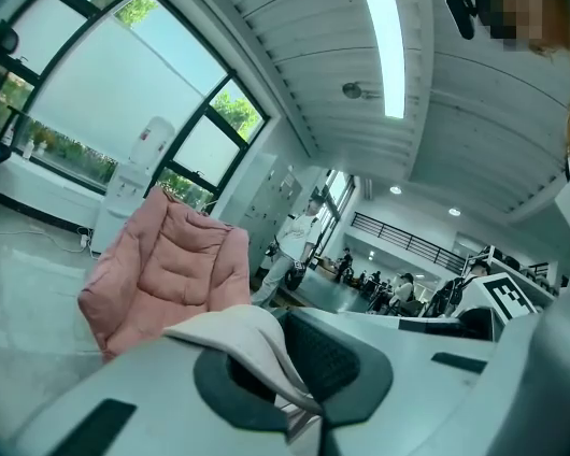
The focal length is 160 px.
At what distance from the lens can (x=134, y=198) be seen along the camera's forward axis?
114.1cm

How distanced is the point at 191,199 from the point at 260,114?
1784 mm

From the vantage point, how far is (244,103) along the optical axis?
2.128 meters

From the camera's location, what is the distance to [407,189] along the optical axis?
2.468m

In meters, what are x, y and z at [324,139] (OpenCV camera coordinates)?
(0.767, -1.743, 2.928)

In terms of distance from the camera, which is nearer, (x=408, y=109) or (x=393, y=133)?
(x=408, y=109)

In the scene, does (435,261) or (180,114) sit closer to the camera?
(180,114)

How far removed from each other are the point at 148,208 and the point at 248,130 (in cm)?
230.8

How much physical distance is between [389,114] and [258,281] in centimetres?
289.3

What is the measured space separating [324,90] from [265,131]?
3.639ft

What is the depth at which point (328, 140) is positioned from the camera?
2.885m

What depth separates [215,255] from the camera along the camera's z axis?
928 millimetres

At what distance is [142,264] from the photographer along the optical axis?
1.973ft

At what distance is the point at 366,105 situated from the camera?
174.2 centimetres

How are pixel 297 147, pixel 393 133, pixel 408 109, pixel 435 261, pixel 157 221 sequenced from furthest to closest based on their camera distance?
pixel 435 261 → pixel 297 147 → pixel 393 133 → pixel 408 109 → pixel 157 221

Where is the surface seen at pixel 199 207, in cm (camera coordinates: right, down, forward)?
(-130.3, -32.1, 231.8)

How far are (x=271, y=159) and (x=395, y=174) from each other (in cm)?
211.7

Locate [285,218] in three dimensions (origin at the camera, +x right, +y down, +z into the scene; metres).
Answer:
(0.009, -0.159, 2.814)

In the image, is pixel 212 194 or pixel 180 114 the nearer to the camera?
pixel 180 114

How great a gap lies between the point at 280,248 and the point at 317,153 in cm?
253.5

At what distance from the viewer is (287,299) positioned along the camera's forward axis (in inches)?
96.31

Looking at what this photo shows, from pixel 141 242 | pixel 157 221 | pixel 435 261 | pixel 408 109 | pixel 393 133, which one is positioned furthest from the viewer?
pixel 435 261

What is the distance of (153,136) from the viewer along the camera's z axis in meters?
1.086
